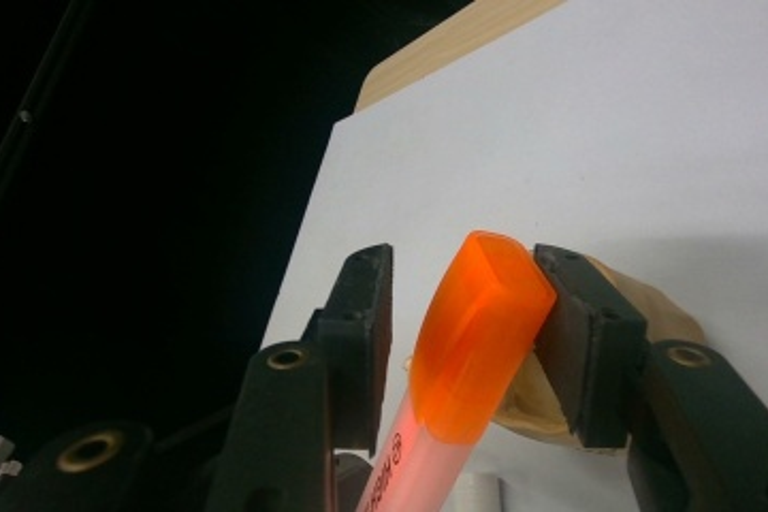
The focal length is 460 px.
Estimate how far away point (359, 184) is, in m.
0.504
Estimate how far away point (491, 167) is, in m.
0.340
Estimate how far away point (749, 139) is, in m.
0.204
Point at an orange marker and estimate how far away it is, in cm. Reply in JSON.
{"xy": [493, 301], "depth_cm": 8.0}
